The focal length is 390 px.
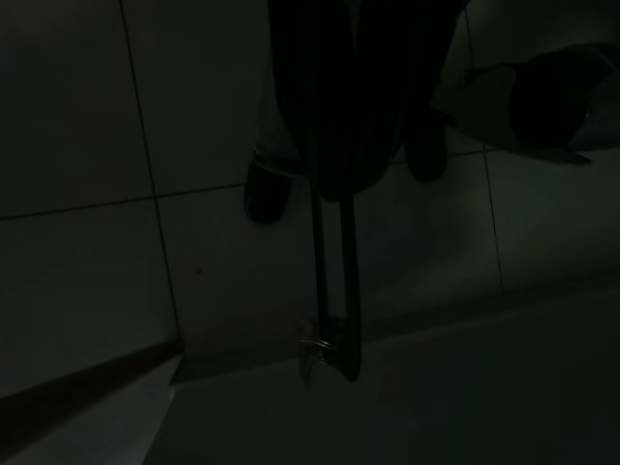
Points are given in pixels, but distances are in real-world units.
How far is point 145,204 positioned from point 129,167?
6.4cm

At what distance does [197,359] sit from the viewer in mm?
653

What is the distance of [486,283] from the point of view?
2.261 feet

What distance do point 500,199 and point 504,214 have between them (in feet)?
0.10

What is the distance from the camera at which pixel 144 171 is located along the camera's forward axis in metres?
0.63

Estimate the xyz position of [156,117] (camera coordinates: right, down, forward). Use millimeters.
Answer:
(-245, -175, 623)

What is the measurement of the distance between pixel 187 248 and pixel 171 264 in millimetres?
37

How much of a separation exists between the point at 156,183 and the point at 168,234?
8.6 cm

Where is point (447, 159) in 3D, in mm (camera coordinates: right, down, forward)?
(247, -124, 710)

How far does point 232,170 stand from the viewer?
2.041 feet

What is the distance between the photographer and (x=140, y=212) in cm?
62.1

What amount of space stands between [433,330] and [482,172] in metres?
0.29

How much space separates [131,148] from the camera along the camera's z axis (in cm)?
61.8

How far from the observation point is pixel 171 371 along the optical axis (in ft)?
2.14

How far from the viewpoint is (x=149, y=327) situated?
612 millimetres

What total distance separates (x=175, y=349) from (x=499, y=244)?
58.1cm

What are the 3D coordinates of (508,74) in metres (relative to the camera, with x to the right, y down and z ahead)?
(0.208, -0.161, 0.411)

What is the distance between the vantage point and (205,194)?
64.7 cm
